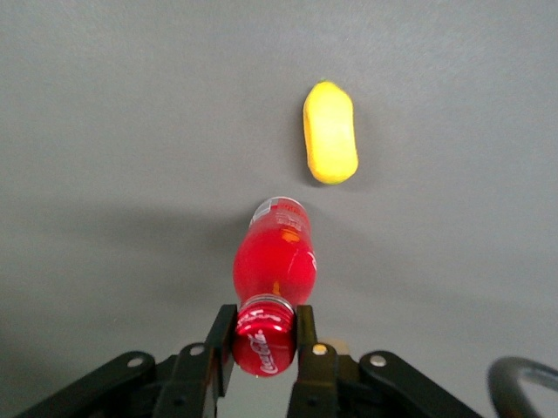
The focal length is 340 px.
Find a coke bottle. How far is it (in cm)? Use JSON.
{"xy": [274, 269], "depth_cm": 17.7}
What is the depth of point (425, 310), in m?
0.360
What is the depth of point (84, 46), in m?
0.298
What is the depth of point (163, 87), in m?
0.306
